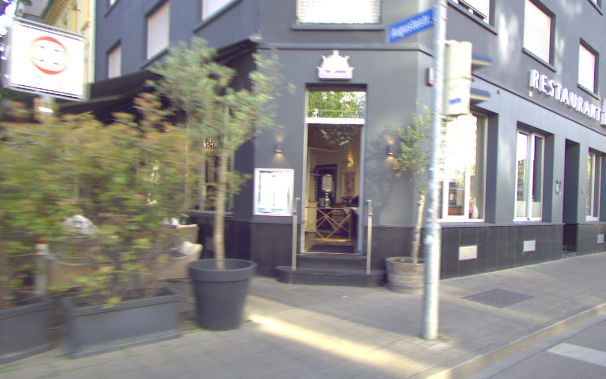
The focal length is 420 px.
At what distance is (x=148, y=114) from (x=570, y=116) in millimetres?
12077

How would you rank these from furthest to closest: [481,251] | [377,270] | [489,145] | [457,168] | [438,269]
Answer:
[457,168], [489,145], [481,251], [438,269], [377,270]

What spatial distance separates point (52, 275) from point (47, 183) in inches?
35.8

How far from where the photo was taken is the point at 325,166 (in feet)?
44.5

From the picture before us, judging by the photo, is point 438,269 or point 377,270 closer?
point 377,270

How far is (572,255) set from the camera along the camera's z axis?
38.8 ft

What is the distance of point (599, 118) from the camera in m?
13.5

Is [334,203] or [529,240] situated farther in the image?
[334,203]

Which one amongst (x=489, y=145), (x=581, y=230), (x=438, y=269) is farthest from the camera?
(x=581, y=230)

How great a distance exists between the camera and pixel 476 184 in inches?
374

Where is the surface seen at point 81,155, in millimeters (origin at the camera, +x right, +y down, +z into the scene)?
(-1749, -255, 3363)

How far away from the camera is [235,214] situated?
308 inches

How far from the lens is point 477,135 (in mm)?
9529

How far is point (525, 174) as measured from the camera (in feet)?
35.2

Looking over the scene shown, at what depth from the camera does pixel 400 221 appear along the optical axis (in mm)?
7099

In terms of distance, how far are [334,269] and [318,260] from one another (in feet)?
1.07

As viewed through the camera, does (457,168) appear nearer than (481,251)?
No

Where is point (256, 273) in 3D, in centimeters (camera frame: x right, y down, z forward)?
(-80, 143, 729)

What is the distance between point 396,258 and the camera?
6.91m

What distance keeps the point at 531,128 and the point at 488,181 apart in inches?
108

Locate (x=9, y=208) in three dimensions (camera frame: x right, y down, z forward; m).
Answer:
(-2.45, 0.16, 3.56)

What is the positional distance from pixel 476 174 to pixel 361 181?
11.8ft

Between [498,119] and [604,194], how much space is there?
8709 millimetres
